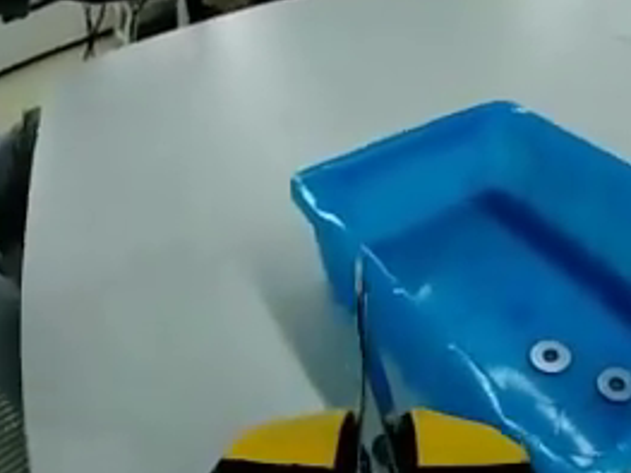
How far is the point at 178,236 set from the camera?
0.936ft

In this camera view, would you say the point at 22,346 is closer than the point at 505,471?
No

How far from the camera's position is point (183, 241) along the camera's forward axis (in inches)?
11.02

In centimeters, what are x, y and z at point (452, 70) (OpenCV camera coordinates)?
(11.7, -14.2, 40.8)

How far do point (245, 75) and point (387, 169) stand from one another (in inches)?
11.31

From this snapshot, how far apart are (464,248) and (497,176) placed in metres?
0.046

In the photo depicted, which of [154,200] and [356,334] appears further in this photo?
[154,200]

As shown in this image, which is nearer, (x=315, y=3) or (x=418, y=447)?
(x=418, y=447)

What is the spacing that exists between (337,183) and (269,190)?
93 millimetres

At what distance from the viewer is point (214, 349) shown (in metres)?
0.217

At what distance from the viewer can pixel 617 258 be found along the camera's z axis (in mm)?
193

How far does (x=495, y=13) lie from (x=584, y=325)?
0.472 meters

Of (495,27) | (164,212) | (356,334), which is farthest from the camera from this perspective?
(495,27)

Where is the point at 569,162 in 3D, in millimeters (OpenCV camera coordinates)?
(114, -31, 205)

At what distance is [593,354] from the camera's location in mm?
174

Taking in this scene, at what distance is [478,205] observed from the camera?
253mm

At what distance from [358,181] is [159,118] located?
0.265 metres

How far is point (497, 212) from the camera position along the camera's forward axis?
0.810 feet

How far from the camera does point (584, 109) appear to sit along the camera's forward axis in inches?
12.81

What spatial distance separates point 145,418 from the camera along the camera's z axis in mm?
192

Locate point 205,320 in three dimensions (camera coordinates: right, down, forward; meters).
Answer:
(-0.051, 0.040, 0.231)

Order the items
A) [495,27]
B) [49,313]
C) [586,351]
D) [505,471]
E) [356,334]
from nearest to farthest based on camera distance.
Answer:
[505,471]
[586,351]
[356,334]
[49,313]
[495,27]

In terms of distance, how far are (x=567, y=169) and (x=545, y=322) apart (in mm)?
71
